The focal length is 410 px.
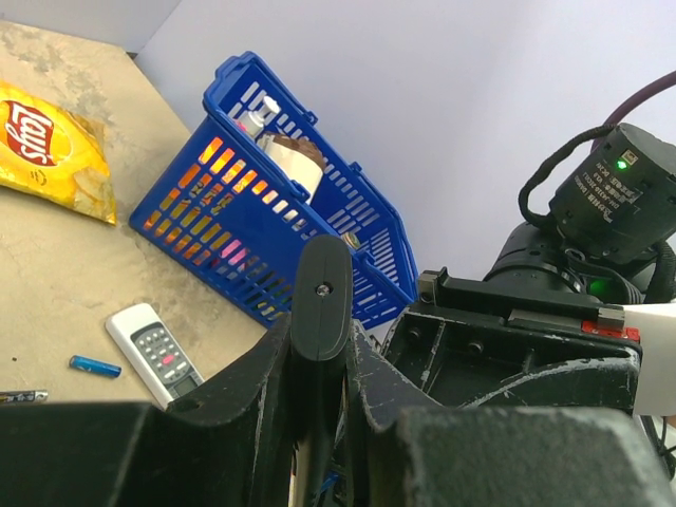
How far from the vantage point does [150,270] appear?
0.501 meters

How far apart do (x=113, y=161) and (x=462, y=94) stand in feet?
1.830

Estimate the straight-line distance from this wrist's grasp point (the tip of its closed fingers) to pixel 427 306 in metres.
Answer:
0.077

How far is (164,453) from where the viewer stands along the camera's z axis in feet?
0.139

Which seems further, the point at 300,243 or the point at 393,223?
the point at 393,223

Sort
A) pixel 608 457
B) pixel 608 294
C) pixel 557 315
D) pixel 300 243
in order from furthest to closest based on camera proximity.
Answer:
pixel 300 243
pixel 608 294
pixel 557 315
pixel 608 457

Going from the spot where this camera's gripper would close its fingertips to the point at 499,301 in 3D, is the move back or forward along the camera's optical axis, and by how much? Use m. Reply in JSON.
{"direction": "forward", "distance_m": 0.046}

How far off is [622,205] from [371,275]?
0.346 m

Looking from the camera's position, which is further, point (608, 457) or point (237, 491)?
point (237, 491)

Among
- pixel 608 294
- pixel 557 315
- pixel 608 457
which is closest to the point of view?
pixel 608 457

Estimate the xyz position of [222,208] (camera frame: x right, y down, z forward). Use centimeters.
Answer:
(-14.6, -5.7, 48.9)

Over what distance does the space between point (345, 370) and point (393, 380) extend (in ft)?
0.050

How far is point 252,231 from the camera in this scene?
507 mm

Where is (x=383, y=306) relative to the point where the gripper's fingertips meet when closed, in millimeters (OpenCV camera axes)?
(62, 45, 423)

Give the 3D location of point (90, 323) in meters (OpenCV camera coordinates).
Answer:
(-0.250, 0.066, 0.400)

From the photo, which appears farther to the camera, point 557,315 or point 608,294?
point 608,294

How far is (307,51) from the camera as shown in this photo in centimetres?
73.6

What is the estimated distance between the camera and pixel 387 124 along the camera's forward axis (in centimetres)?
74.6

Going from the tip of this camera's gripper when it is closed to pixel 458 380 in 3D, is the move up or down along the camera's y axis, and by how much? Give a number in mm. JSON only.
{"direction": "down", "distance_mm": 30}

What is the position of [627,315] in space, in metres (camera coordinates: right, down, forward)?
(0.118, 0.024, 0.170)

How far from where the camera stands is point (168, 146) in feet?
2.254

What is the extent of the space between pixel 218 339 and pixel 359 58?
1.738 ft

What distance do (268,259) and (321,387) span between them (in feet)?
1.456

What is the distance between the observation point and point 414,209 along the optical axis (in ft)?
2.570

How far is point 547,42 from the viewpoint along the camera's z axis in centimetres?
65.2

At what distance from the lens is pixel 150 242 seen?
20.77 inches

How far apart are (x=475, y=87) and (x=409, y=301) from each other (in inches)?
15.72
